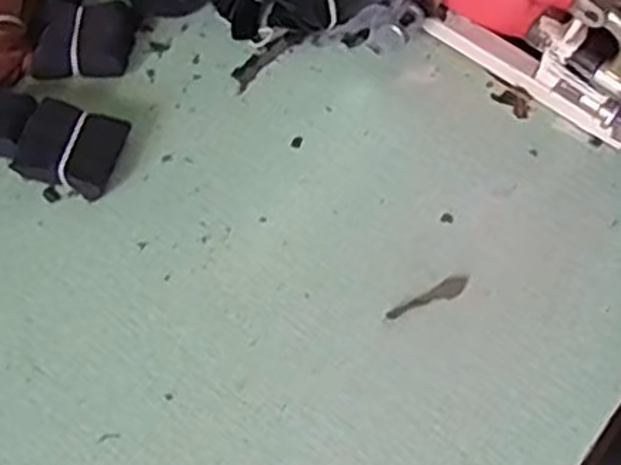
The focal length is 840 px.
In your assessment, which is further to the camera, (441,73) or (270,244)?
(441,73)

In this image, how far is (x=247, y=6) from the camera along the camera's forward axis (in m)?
0.67

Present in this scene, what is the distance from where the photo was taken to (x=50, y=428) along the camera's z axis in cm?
52.9

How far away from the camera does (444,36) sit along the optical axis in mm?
681

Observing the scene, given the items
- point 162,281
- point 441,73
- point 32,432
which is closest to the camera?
point 32,432

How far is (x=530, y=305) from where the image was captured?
60.6 centimetres

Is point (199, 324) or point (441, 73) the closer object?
point (199, 324)

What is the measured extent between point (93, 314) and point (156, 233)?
0.241 feet

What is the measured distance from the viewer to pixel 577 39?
600mm

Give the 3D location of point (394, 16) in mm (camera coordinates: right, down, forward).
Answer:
(65, -169, 658)

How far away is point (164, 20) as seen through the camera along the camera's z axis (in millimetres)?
670

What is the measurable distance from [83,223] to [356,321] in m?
0.20

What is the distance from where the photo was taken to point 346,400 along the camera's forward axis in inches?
22.17

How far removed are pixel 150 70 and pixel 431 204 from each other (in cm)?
24.1

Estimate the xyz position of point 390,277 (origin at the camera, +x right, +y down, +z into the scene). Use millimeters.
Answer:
(56, 32, 601)

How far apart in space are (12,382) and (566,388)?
1.210ft

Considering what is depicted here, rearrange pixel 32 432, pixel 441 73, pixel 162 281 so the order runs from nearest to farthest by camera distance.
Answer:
pixel 32 432 < pixel 162 281 < pixel 441 73

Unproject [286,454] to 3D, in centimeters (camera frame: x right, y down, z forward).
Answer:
(-1.6, 14.2, 54.3)

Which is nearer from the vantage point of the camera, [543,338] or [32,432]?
[32,432]

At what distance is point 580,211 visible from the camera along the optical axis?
0.64m

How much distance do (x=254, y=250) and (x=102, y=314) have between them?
0.12m

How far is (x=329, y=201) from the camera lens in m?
0.62

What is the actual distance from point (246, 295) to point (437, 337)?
0.14 meters
